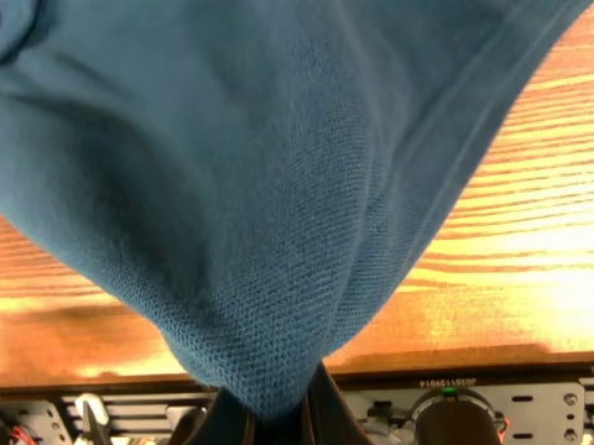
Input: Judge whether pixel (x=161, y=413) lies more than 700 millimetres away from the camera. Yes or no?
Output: no
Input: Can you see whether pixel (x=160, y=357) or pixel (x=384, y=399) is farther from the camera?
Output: pixel (x=160, y=357)
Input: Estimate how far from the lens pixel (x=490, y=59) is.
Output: about 257 millimetres
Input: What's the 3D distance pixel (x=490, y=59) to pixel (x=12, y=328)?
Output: about 515 millimetres
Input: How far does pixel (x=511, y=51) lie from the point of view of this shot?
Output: about 257 millimetres
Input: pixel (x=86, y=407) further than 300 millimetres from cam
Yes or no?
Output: yes
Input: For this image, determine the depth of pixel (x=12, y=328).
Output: about 426 millimetres
